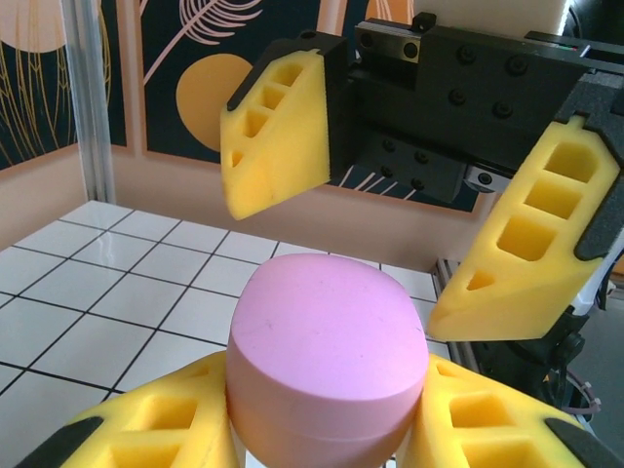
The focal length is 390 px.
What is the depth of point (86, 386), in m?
0.416
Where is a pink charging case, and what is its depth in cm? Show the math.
Position in the image: (328, 355)
Edges: (226, 361), (427, 361)
Apparent size = 427 - 226 = 201 px
Real size ≈ 3.6 cm
Distance from the camera = focal length · real size / apparent size = 390 · 3.6 / 201 = 7.0 cm
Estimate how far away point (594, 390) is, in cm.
53.2
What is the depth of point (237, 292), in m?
0.599
